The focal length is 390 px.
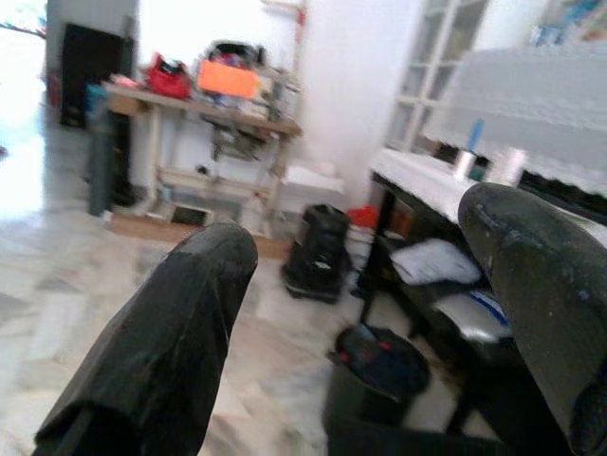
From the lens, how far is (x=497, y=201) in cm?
8.7

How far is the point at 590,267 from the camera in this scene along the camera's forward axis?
0.063 meters

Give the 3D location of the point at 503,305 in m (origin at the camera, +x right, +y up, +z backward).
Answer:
(0.048, -0.020, -0.093)

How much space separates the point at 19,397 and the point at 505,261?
1264 mm

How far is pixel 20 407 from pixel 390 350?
0.966 meters

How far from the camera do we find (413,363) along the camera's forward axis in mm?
1067

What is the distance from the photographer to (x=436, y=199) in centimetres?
128.1

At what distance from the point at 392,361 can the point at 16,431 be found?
93.5 centimetres

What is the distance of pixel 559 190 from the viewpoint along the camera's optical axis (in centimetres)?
118.8

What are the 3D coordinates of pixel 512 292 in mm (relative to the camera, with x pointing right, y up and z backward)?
(47, -16, -87)

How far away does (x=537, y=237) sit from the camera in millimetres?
73

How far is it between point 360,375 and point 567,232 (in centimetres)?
102.1

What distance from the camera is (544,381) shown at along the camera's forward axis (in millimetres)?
76

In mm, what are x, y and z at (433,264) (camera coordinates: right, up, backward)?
(392, -130, -1163)

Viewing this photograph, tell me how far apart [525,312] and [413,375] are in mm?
1054

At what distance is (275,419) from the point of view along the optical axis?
1111 mm

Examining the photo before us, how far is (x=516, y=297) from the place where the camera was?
0.280 ft
